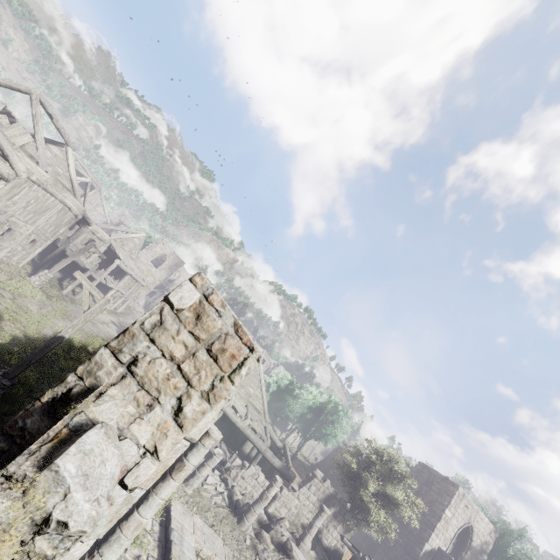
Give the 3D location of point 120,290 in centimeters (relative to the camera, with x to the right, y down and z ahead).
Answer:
(-1782, 112, 3125)

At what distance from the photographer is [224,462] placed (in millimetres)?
18328

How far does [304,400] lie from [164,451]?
43626 millimetres

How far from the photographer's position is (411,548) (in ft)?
71.9

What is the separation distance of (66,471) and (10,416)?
10.5 metres

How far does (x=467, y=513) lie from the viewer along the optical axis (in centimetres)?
2302

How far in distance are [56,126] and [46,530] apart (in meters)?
26.0

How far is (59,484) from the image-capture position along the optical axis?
1906 mm

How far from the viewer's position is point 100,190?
48.0 m

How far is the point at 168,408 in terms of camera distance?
3.00 metres

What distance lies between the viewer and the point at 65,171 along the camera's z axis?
21219 millimetres

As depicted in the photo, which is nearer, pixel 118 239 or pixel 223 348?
pixel 223 348

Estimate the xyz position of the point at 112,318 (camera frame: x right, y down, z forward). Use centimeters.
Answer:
(-1858, 432, 3105)

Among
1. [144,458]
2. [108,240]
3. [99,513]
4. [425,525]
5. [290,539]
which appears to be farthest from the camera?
[108,240]

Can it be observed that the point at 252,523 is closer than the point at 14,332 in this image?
No

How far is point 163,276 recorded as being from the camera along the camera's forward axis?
48.1m

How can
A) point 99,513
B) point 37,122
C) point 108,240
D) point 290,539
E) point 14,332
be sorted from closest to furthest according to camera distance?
point 99,513
point 14,332
point 290,539
point 37,122
point 108,240

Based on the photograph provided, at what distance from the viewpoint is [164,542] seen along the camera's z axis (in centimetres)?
948

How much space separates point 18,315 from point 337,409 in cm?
2856

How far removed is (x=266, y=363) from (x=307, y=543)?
30307 millimetres

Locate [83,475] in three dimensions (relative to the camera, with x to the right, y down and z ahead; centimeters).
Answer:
(-141, 141, 202)

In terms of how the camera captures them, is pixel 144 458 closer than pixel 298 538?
Yes

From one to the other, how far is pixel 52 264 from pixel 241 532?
25872 mm
